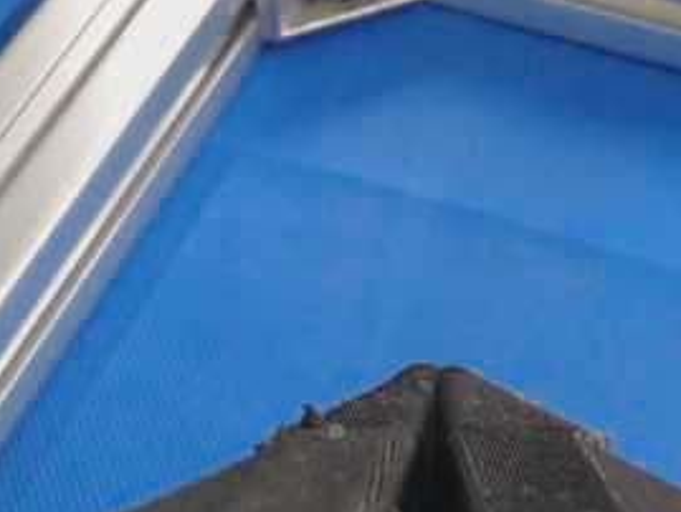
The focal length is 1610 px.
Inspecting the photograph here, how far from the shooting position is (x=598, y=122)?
0.33 metres

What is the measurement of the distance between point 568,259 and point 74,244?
91 millimetres

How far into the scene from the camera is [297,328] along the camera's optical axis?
288 millimetres

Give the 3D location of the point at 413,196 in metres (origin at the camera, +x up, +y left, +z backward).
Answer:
(0.011, -0.014, -0.310)

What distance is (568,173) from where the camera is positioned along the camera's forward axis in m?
0.32

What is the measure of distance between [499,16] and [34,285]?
126mm

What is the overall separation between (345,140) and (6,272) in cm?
8.6

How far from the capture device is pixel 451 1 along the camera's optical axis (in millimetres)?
343

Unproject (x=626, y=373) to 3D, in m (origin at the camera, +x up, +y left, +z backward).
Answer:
(-0.021, -0.050, -0.281)

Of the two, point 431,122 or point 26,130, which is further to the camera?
point 431,122

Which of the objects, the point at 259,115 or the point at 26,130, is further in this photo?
the point at 259,115

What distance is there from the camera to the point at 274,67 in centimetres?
33.5

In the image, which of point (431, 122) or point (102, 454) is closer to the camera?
point (102, 454)

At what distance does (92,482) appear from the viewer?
0.869ft

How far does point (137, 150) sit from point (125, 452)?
0.06m

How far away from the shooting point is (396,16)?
1.133 ft

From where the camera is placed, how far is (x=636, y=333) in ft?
0.94

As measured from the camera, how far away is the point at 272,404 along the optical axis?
276 mm

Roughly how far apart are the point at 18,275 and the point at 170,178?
2.21 inches

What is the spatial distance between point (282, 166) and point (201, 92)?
0.02m

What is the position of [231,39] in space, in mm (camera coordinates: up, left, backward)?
(43, 22, -328)
